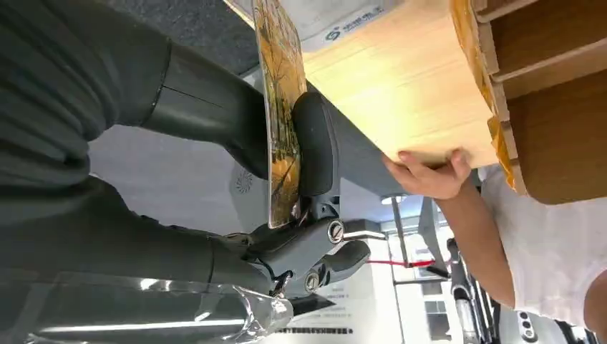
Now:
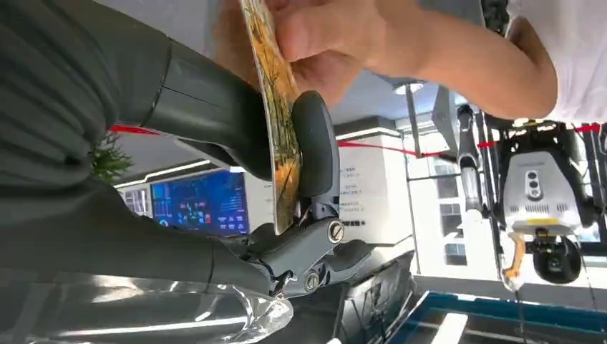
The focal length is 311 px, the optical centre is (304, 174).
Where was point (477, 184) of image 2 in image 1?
[471, 316]
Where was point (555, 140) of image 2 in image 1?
hidden
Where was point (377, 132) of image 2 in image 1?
[364, 235]
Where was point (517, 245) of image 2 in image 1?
out of view
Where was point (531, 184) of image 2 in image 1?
[524, 324]
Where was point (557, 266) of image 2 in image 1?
out of view
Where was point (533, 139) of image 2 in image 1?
hidden
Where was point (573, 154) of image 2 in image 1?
hidden
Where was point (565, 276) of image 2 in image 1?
out of view
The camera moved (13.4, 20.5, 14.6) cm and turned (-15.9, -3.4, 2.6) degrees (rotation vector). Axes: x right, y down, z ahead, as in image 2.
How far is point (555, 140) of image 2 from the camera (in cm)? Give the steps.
In image 1: hidden, so can't triangulate
Depth: about 143.4 cm
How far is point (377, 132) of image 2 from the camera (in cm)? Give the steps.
In image 1: (364, 235)
Lens distortion: small
Corrected for the turn = (364, 235) rotated by (15.9, 3.4, -2.6) degrees = (383, 145)
Shift in y = 145 - 132 = 13 px
Pixels from centre = 145 - 174 = -29 px
Depth = (focal length * move down - pixels from centre * move ahead) / shift = (311 * 20.5 - (-29) * 14.6) / 13 = (6375.5 - (-423.4)) / 13 = 6798.9 / 13 = 523.0 cm
